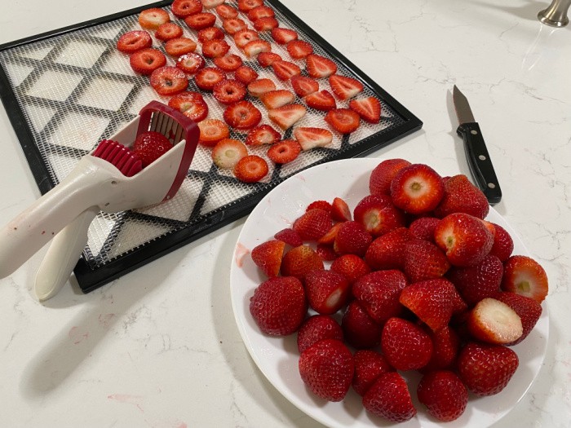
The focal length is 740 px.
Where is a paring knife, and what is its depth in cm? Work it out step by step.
Location: (475, 149)
Endpoints: (454, 85), (495, 203)
Span in the image = √((495 - 454)² + (203 - 85)²) = 125 px
Physical span ≈ 13.0 cm
Distance from the camera = focal length × physical span / span in the image = 740 × 13.0 / 125 = 77.0 cm
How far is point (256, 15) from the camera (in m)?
0.909
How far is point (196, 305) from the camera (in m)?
0.650
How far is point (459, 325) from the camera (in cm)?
59.4
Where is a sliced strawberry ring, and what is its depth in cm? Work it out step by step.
Location: (190, 105)
Endpoints: (172, 97), (207, 113)
Span in the image = √((207 - 172)² + (113 - 97)²) = 38 px
Physical span ≈ 4.1 cm
Distance from the camera = focal length × physical span / span in the image = 740 × 4.1 / 38 = 79.8 cm
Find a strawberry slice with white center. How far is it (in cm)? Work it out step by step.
Location: (312, 137)
Endpoints: (294, 134), (332, 138)
Span in the image = √((332 - 294)² + (138 - 134)²) = 38 px
Physical span ≈ 4.0 cm
Distance from the camera = focal length × physical span / span in the image = 740 × 4.0 / 38 = 77.9 cm
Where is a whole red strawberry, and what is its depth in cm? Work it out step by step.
Location: (431, 302)
Endpoints: (402, 291), (453, 310)
Span in the image = √((453 - 402)² + (310 - 291)²) = 54 px
Physical span ≈ 4.1 cm
Distance from the camera = focal length × physical span / span in the image = 740 × 4.1 / 54 = 56.2 cm
